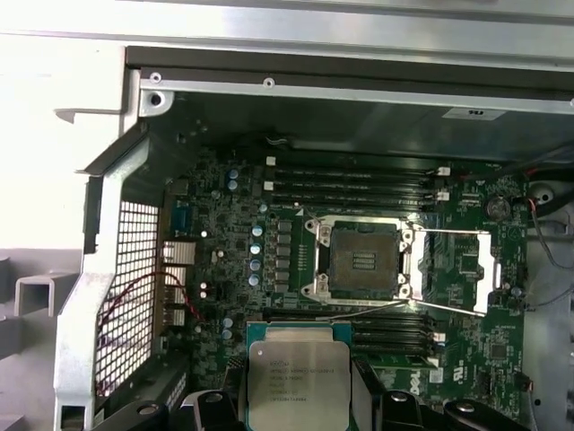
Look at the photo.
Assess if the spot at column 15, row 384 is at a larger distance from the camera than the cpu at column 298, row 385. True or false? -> true
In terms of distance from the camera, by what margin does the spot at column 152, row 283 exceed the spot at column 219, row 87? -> 10.5 centimeters, approximately.
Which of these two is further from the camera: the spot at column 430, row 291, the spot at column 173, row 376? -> The spot at column 430, row 291 is further away.
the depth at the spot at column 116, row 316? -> 20.5 centimeters, roughly.
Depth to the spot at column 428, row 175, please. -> Roughly 29.9 centimeters.
